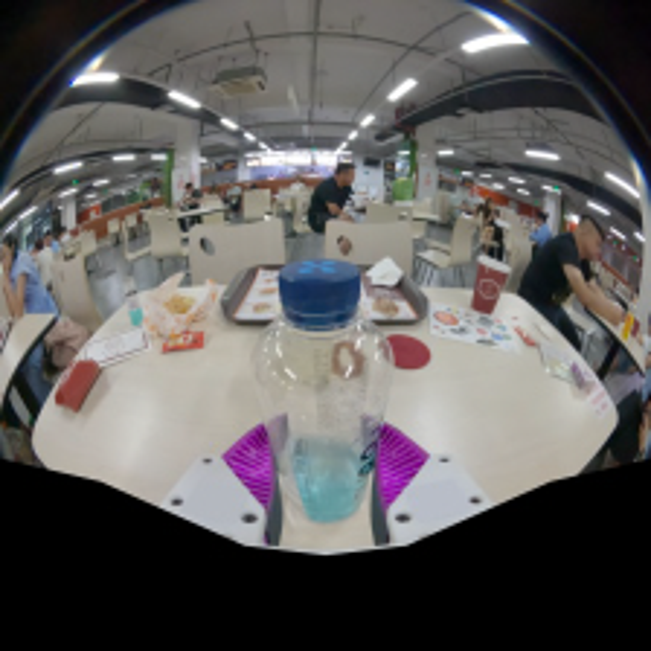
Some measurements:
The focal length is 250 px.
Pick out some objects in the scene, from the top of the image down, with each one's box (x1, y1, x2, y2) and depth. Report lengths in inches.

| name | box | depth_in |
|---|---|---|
| beige chair | [244, 189, 270, 221] | 135.9 |
| beige chair | [363, 203, 413, 224] | 68.0 |
| beige chair | [148, 212, 189, 276] | 70.2 |
| beige chair | [189, 218, 285, 285] | 31.1 |
| beige chair | [416, 218, 474, 285] | 71.1 |
| beige chair | [326, 221, 413, 276] | 32.3 |
| red paper cup | [471, 256, 512, 314] | 18.7 |
| crumpled white napkin | [366, 259, 404, 288] | 24.5 |
| brown serving tray | [221, 264, 427, 326] | 20.1 |
| food in paper wrapper | [142, 273, 218, 340] | 15.1 |
| small clear bottle | [125, 276, 142, 328] | 16.3 |
| red sauce packet | [163, 331, 203, 355] | 15.2 |
| red round coaster | [387, 334, 430, 369] | 15.8 |

